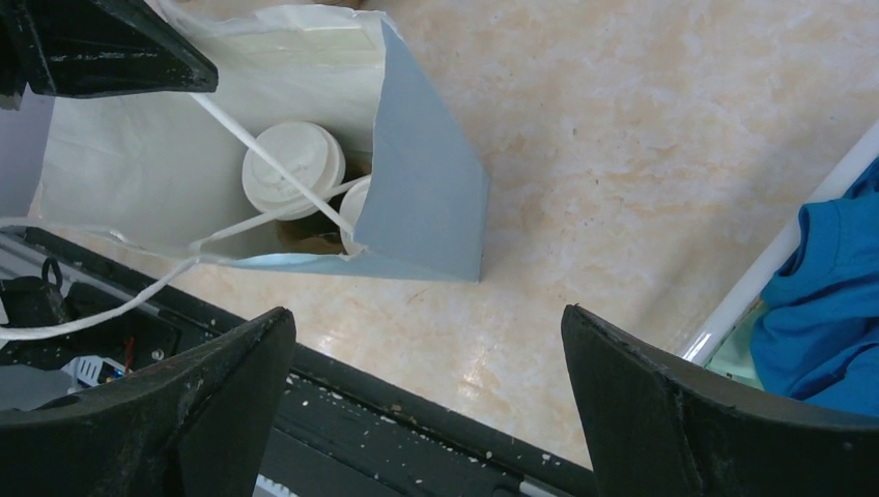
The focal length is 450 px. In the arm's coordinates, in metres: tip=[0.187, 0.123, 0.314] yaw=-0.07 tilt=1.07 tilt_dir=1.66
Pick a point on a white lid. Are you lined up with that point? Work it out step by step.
White lid: pixel (301, 144)
Spot straight below the gripper: (521, 325)
Gap right in the picture ≈ -0.165 m
Gap up in the picture ≈ 0.149 m
Picture right, in the arm's axes = (cos(yaw), sin(yaw)) = (cos(-0.07), sin(-0.07)) = (0.998, -0.070)
Picture up, in the arm's axes = (-sin(yaw), cos(yaw)) = (0.070, 0.998)
Move = gap right × picture right + gap up × picture up = -0.165 × (0.998, -0.070) + 0.149 × (0.070, 0.998) = (-0.154, 0.160) m
New position = tip + move = (0.187, 0.123) + (-0.154, 0.160) = (0.033, 0.283) m
Distance to move = √((-0.154)² + 0.160²) = 0.222 m
Lined up (within 0.02 m)? 0.222 ≥ 0.02, so no
